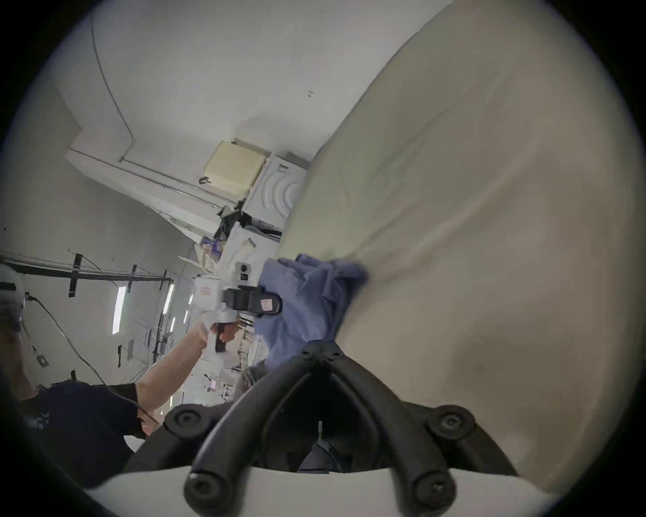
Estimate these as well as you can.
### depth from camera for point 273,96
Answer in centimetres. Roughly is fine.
93cm.

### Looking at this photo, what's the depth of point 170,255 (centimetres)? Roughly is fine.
446cm or so.

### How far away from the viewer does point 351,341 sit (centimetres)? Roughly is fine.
Estimated at 17cm.

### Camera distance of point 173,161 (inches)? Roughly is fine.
Estimated at 65in.

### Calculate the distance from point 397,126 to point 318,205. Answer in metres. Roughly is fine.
About 0.33m.

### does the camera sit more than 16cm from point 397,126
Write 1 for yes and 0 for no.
1

